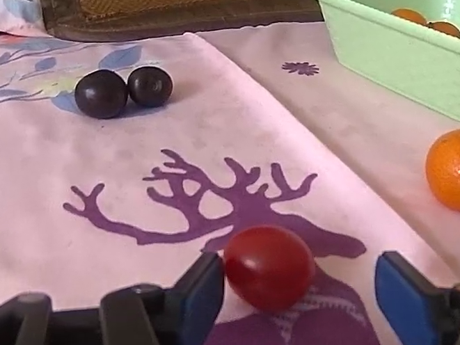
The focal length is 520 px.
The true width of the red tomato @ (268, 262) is 29 millimeters.
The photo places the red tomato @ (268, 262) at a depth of 158 millimeters.
